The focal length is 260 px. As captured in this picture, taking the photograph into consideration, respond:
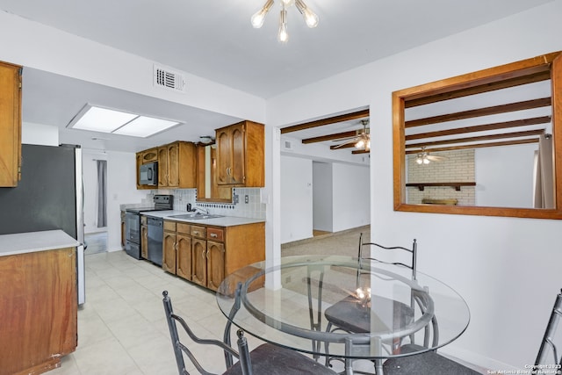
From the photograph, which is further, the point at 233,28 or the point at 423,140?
the point at 423,140

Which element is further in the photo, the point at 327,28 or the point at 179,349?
the point at 327,28

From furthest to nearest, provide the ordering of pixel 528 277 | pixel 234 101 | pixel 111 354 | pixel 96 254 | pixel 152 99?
pixel 96 254
pixel 234 101
pixel 152 99
pixel 111 354
pixel 528 277

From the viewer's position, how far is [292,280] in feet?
6.73

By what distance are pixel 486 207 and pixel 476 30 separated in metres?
1.25

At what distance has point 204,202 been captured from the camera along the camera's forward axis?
4543mm

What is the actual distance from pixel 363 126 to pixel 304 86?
1623mm

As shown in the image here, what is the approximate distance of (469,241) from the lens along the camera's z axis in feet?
6.17

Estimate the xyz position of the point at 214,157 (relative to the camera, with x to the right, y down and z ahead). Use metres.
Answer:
(-1.06, -0.48, 4.21)

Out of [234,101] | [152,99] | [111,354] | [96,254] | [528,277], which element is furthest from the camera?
[96,254]

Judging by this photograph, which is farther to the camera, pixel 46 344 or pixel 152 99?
pixel 152 99

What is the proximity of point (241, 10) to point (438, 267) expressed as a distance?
2.27m

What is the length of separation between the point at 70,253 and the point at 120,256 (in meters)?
3.39

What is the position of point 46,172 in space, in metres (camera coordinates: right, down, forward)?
(-2.32, -0.15, 2.62)

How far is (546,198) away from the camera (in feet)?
6.26

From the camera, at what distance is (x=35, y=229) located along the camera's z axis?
256cm

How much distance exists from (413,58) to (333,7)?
0.89 meters

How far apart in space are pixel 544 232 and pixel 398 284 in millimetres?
935

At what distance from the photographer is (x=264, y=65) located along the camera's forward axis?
2.41 m

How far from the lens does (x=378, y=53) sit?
2211 millimetres

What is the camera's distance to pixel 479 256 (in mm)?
1842

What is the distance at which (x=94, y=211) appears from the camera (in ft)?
21.1

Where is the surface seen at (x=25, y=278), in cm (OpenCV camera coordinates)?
(-168, 60, 174)
